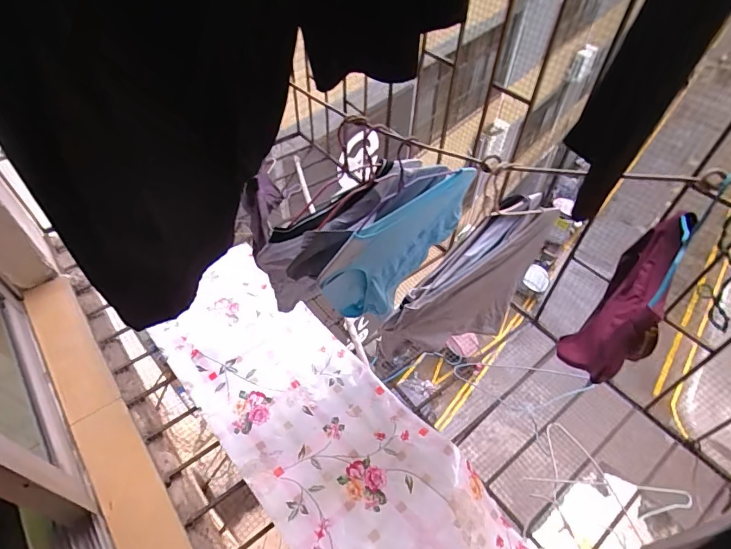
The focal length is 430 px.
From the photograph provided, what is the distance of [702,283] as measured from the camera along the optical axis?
780 millimetres

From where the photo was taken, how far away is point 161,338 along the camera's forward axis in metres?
1.115

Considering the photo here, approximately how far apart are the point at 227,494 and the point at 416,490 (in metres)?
0.396

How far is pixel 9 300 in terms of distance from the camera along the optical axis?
1.125 m

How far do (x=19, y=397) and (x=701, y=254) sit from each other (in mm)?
1445

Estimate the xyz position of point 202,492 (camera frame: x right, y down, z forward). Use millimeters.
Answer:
(-346, 462, 917)

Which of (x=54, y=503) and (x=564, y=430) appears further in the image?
(x=564, y=430)

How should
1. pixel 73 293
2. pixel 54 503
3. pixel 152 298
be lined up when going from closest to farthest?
pixel 152 298, pixel 54 503, pixel 73 293

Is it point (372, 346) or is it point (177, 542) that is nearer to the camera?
point (177, 542)

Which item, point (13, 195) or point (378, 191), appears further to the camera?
point (13, 195)

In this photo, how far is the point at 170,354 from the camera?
109.9 cm

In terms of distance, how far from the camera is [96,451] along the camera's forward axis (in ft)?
3.145

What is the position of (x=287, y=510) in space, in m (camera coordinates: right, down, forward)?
(-0.157, 0.472, 0.864)

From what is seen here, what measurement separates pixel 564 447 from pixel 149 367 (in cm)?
101.7

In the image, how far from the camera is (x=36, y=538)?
0.826 m

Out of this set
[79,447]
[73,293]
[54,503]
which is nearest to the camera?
[54,503]

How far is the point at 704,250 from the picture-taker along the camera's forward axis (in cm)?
75.7

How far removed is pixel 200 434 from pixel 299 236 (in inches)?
21.53

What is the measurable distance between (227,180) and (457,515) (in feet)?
2.416

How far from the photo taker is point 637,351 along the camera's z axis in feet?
1.885

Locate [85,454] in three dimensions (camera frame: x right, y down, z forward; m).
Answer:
(-0.616, 0.395, 0.951)

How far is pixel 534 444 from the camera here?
996 millimetres

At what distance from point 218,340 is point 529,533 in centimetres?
83.7
